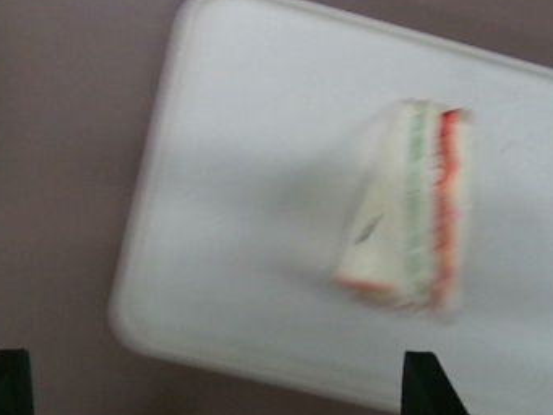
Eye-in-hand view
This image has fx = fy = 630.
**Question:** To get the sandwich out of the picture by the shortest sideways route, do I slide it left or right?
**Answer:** Right.

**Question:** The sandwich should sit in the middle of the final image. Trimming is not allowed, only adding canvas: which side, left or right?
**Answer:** Right.

